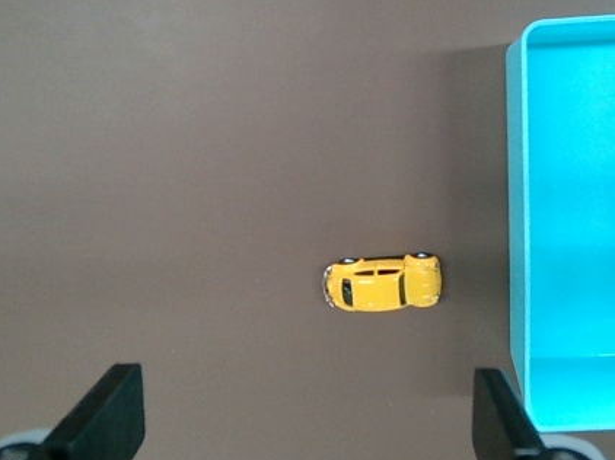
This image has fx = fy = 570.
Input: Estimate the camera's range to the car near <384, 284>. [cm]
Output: 50.2
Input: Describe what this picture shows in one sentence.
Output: A small yellow toy car sits on a plain brownish-grey surface, with part of a bright blue bin at the right and two dark gripper fingers at the bottom corners.
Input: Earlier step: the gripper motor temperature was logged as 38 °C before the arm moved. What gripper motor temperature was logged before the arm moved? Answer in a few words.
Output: 38 °C
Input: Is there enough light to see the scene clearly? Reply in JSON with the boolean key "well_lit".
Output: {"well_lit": true}
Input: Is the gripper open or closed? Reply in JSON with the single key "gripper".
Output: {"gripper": "open"}
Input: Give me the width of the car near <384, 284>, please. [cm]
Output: 4.7
